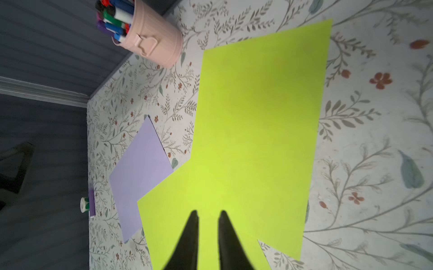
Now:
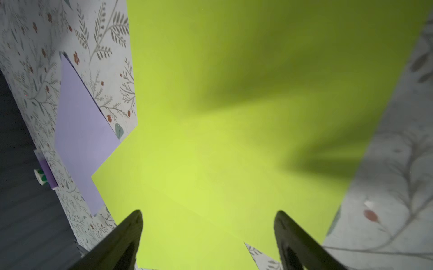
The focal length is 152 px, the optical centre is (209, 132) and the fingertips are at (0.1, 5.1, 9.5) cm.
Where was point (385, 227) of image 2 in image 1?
[331, 210]
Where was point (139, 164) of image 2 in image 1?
[184, 186]
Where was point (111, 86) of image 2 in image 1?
[176, 135]
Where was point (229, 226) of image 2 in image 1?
[247, 228]
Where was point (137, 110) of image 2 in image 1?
[191, 149]
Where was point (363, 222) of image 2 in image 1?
[320, 209]
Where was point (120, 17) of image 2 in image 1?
[192, 103]
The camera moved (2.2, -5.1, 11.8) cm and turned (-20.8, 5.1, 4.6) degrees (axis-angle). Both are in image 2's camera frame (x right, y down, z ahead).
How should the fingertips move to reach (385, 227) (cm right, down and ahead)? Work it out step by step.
In image 1: (331, 210)
Lens distortion: small
Without the rotation = (331, 210) rotated by (20.8, -5.1, -4.6) degrees = (303, 139)
Disparity in y = 139 - 227 = -88 px
Pixels from centre = 139 - 132 = 7 px
Depth = (focal length * move down - pixels from centre * move ahead) / disparity = (152 * (-5.1) - 7 * 11.8) / (-88) = (-775.2 - 82.6) / (-88) = -857.8 / (-88) = 9.7 cm
Right of the camera: about 11.2 cm
Down from the camera: about 5.7 cm
Offset = (right, down, depth) - fingertips = (11.2, 5.7, 9.7) - (0.1, 5.1, 9.5) = (11.1, 0.6, 0.2) cm
If I closed now, would that point be between the fingertips? no
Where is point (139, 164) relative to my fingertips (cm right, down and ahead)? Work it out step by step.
In image 1: (184, 186)
Lens distortion: small
Without the rotation = (184, 186) rotated by (20.8, -5.1, -4.6) degrees = (174, 131)
Disparity in x = 174 - 139 = 35 px
Pixels from centre = 174 - 209 = -35 px
Depth = (focal length * move right - pixels from centre * move ahead) / disparity = (152 * 2.2 - (-35) * 11.8) / 35 = (334.4 - (-413)) / 35 = 747.4 / 35 = 21.4 cm
Right of the camera: about -9.9 cm
Down from the camera: about 4.2 cm
Offset = (right, down, depth) - fingertips = (-9.9, 4.2, 21.4) - (0.1, 5.1, 9.5) = (-10.0, -0.9, 11.9) cm
If I closed now, would that point be between the fingertips? no
